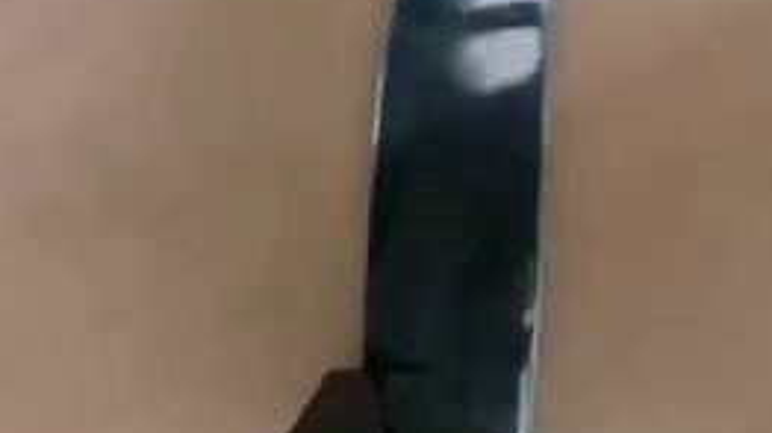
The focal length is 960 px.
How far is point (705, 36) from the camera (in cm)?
9.4
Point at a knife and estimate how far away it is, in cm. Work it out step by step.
Position in the image: (455, 225)
Endpoints: (378, 102), (542, 111)
Size in pixels = √((542 - 378)² + (111 - 102)²) = 164 px
Physical size ≈ 1.7 cm
Distance = focal length × physical size / size in pixels = 960 × 1.7 / 164 = 10.0 cm
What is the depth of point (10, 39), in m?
0.095
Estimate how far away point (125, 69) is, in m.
0.096
